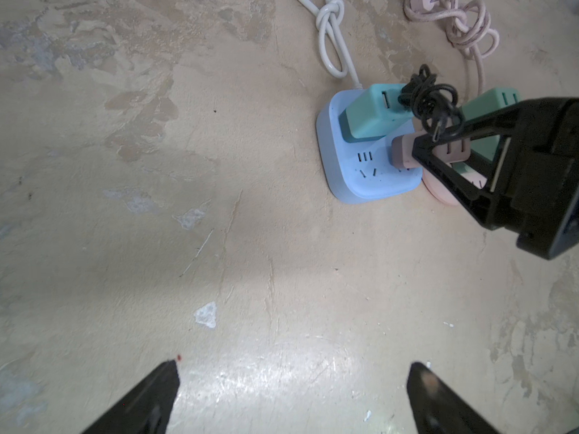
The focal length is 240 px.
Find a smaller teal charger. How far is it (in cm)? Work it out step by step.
Location: (375, 113)
Endpoints: (339, 121), (402, 105)
Span in the image = sqrt((402 - 339)^2 + (121 - 105)^2) = 65 px
Actual span ≈ 5.3 cm
Depth = focal length * actual span / span in the image = 240 * 5.3 / 65 = 19.6 cm
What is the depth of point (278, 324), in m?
0.203
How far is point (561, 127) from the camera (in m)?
0.105
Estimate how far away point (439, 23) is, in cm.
33.7
